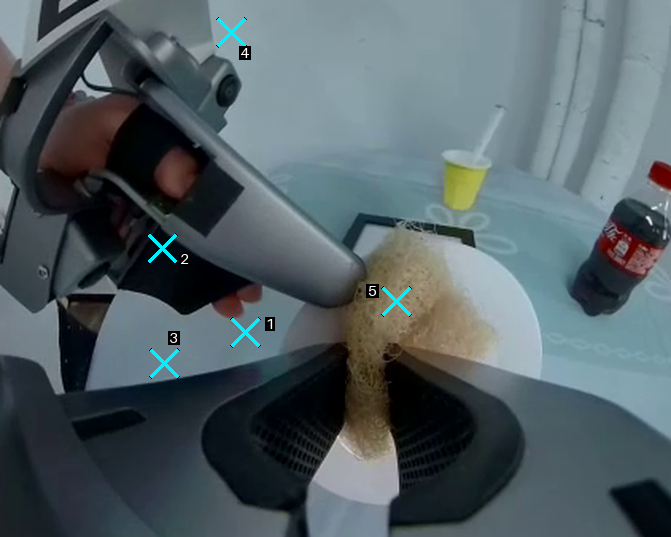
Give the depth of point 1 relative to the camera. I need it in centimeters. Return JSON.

{"estimate_cm": 21.5}

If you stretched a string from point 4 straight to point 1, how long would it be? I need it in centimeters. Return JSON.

{"estimate_cm": 74.1}

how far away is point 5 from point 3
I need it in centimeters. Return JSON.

{"estimate_cm": 21.1}

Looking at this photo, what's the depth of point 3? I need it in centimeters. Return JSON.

{"estimate_cm": 19.3}

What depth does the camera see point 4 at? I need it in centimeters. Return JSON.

{"estimate_cm": 43.9}

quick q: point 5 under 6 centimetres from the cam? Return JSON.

{"estimate": false}

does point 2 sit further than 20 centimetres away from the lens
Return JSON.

{"estimate": false}

